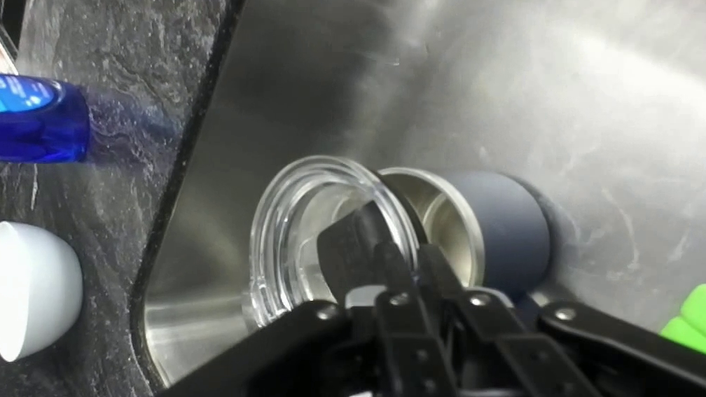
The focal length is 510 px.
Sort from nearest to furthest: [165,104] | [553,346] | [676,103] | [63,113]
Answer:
[553,346] < [676,103] < [165,104] < [63,113]

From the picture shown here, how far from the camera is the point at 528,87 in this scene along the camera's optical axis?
30.4 cm

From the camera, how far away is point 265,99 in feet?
1.193

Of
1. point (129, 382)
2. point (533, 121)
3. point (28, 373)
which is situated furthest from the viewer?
point (28, 373)

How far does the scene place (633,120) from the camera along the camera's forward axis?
0.879 feet

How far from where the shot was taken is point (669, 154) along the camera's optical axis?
25.8cm

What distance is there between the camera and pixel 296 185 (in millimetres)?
211

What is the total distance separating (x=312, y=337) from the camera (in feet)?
0.356

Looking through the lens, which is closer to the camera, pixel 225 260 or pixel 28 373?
pixel 225 260

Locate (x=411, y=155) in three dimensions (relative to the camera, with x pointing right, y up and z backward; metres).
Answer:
(0.040, 0.030, -0.365)

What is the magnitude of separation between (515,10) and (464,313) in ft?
0.793

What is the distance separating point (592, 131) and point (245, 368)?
0.799 ft

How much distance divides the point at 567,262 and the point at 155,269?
28.9cm

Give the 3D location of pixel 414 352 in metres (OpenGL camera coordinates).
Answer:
(0.012, -0.030, -0.098)

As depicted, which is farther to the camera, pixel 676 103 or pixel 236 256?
pixel 236 256

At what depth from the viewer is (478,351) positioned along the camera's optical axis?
114mm

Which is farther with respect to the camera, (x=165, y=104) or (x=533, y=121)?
(x=165, y=104)

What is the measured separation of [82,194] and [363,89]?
10.80 inches

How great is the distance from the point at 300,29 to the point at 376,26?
0.200 ft

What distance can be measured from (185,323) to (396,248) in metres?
0.304

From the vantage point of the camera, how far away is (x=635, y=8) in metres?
0.269

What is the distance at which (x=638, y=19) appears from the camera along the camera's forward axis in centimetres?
26.8

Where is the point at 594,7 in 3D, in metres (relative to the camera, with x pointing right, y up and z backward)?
(0.126, 0.100, -0.282)
